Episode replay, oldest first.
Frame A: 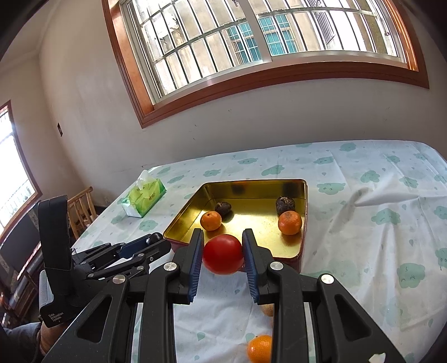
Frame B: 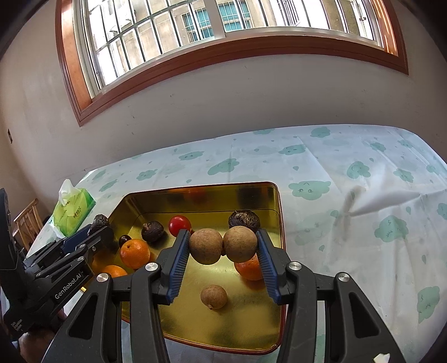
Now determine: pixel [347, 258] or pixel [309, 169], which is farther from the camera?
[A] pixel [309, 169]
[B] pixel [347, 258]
A
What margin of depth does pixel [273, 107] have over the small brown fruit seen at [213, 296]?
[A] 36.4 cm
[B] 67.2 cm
A
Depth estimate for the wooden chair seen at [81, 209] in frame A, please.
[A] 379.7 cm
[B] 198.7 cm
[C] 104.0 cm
C
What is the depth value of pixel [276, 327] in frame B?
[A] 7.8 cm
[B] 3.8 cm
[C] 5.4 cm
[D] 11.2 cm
D
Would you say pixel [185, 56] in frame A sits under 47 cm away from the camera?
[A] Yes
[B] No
B
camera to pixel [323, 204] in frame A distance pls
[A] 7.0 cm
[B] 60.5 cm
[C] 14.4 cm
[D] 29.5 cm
D
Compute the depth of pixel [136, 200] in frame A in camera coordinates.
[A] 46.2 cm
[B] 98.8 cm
A
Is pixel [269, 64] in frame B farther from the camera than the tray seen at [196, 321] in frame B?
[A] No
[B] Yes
B
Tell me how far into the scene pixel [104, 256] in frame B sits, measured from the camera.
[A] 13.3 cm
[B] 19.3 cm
B
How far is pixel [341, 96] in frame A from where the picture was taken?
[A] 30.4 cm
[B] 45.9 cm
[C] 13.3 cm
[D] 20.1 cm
B
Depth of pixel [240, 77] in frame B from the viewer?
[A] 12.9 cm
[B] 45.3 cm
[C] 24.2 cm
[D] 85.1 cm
B
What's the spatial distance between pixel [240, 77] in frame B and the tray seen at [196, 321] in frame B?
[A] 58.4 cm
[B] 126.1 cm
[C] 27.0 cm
A
